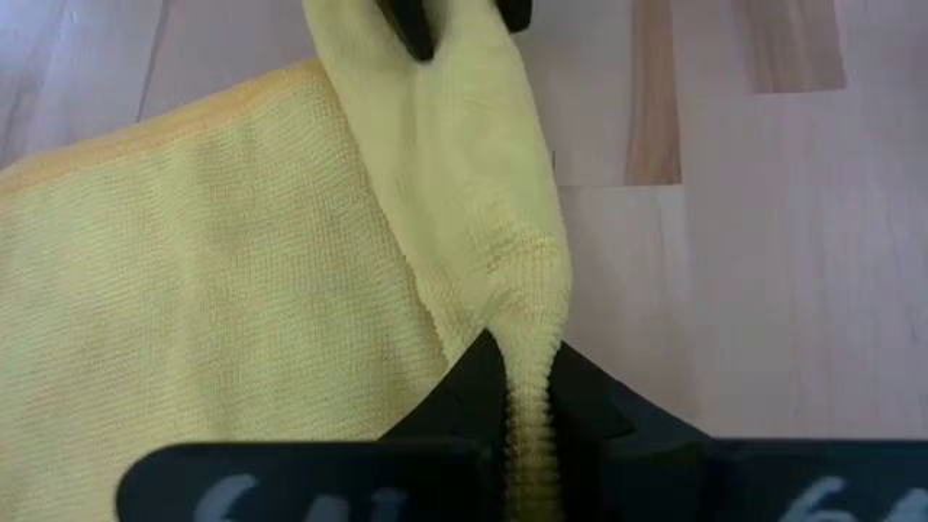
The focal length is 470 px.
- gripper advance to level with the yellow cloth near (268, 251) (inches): 1.3
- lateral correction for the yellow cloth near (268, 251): left
